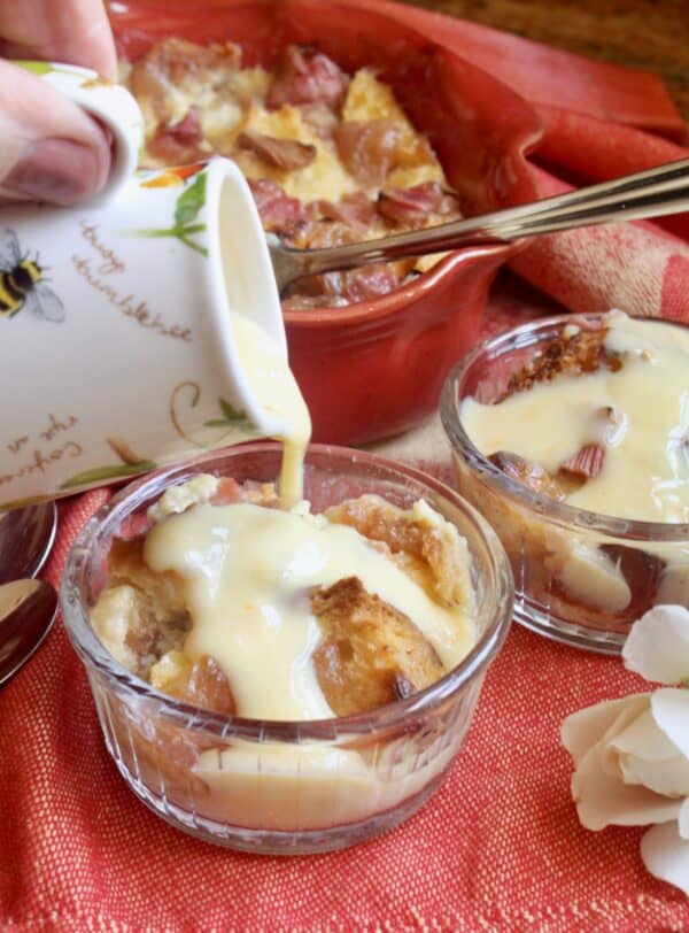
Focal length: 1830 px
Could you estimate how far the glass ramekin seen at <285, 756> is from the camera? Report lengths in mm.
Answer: That's 379 millimeters.
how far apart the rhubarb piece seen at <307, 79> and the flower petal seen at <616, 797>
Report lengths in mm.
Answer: It comes to 301 millimeters.
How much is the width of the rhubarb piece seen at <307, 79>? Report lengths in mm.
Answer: Something like 25 millimeters.
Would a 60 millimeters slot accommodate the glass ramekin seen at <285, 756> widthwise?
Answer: No.
